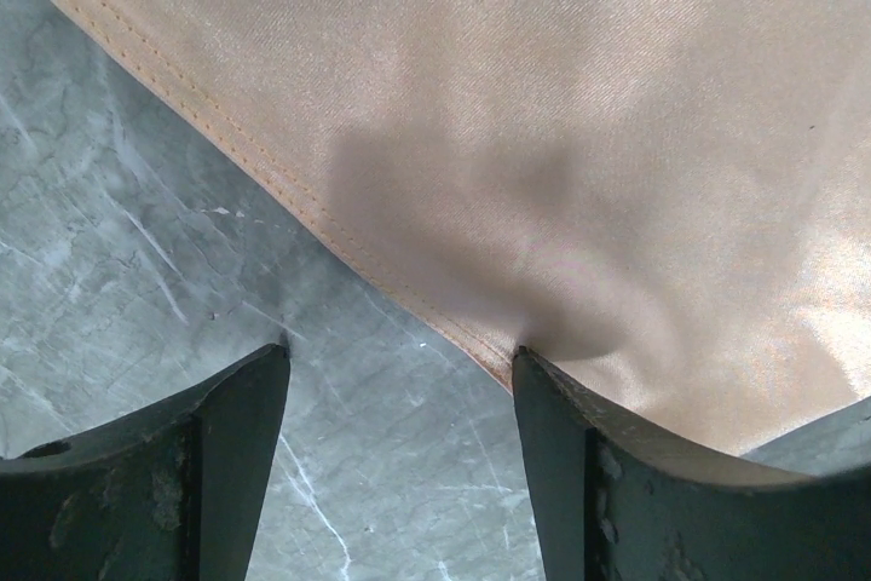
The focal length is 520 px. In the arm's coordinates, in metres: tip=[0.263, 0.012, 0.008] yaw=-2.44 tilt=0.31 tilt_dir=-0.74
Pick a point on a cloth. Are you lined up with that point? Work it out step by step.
Cloth: pixel (618, 180)
Where the gripper would land: (399, 347)
Gap right in the image ≈ 0.052 m
Gap up in the image ≈ 0.052 m
Image right, in the arm's axes = (cos(yaw), sin(yaw)) = (cos(-2.44), sin(-2.44)) = (-0.764, -0.645)
Image up, in the arm's axes = (-sin(yaw), cos(yaw)) = (0.645, -0.764)
Move = gap right × image right + gap up × image up = 0.052 × (-0.764, -0.645) + 0.052 × (0.645, -0.764) = (-0.006, -0.073) m
New position = tip + move = (0.263, 0.012) + (-0.006, -0.073) = (0.257, -0.061) m
Distance to move = √((-0.006)² + (-0.073)²) = 0.073 m
Lined up (within 0.02 m)? 0.073 ≥ 0.02, so no
